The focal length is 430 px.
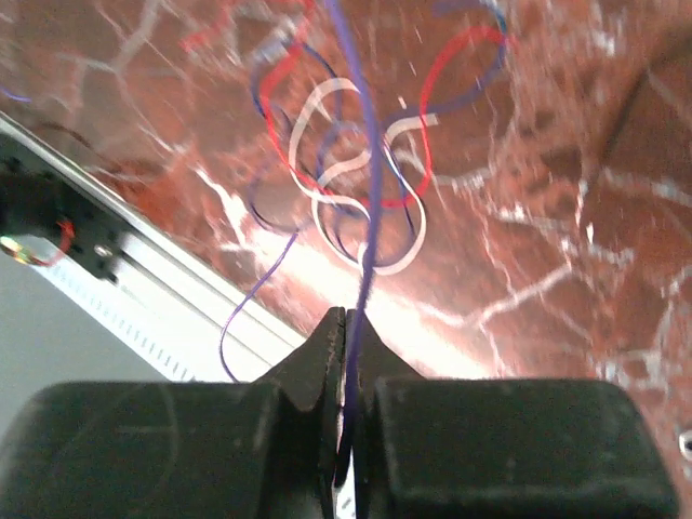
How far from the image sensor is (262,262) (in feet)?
1.233

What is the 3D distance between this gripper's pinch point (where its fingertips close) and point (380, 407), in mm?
110

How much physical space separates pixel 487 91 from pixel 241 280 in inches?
10.00

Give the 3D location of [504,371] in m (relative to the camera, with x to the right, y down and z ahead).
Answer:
(0.118, 0.082, 0.320)

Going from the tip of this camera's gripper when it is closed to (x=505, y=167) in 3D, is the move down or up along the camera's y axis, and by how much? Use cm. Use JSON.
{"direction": "up", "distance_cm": 8.6}

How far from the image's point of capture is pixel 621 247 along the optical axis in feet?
0.926

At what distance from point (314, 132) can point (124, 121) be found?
0.654 feet

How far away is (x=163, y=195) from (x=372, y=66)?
0.226 metres

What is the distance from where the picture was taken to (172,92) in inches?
15.02

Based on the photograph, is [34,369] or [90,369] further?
[34,369]

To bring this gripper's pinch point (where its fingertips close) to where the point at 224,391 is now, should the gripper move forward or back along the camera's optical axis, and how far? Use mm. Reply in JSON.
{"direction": "back", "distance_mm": 116}

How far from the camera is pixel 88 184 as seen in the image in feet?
1.404

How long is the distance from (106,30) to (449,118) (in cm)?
33.4

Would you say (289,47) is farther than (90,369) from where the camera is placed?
No

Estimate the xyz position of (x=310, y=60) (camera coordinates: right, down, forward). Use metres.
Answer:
(-0.030, -0.161, 0.335)

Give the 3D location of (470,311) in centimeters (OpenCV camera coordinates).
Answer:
(9.3, 3.7, 32.2)

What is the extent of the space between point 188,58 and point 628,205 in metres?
0.368

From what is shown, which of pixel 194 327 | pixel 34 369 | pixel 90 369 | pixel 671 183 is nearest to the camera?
pixel 671 183

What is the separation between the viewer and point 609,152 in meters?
0.277

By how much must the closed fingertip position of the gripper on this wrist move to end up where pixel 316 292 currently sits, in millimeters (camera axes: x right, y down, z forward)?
(-22, 7, 213)

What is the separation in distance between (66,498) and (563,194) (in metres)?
0.316

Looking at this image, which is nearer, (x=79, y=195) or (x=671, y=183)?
(x=671, y=183)

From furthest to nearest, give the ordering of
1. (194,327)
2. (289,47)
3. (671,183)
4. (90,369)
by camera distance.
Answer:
(90,369), (194,327), (289,47), (671,183)

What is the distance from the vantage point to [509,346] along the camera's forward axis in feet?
1.035

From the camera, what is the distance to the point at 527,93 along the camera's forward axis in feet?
0.945

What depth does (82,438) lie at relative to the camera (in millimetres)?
31

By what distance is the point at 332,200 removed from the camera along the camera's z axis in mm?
346
